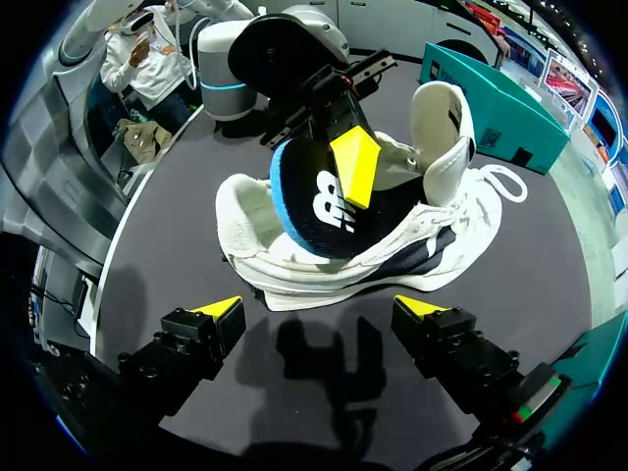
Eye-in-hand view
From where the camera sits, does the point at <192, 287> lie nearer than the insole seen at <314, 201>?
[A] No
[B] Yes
A
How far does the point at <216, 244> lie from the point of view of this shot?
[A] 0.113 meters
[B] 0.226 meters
B
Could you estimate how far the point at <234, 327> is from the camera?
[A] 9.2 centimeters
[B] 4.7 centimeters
A
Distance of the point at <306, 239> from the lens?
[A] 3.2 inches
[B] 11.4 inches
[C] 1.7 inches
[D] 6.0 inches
A
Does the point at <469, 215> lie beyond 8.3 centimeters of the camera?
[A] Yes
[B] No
A
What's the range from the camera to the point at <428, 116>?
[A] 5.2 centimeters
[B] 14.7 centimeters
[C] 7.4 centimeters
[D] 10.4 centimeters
D
